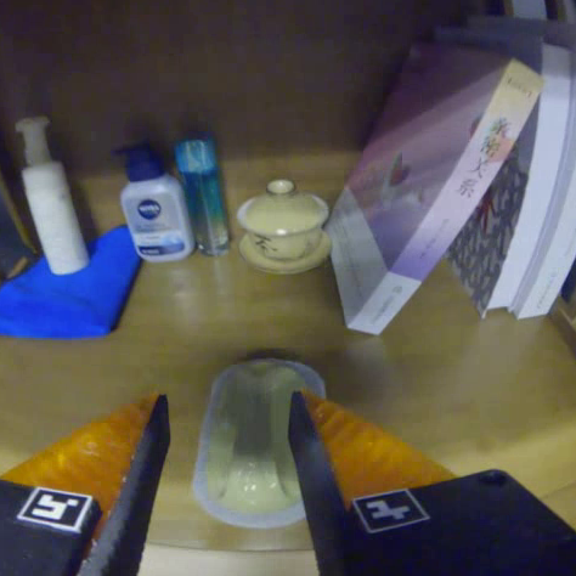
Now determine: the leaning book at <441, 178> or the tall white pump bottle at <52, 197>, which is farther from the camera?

The tall white pump bottle

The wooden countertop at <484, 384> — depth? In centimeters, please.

About 21.6 centimeters

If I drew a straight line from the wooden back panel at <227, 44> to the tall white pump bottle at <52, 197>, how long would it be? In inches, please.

About 9.2 inches

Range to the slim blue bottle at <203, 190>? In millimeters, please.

About 358 millimeters

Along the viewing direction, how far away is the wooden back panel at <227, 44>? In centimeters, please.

About 30.0 centimeters

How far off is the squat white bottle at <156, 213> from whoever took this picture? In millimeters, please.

About 365 millimeters

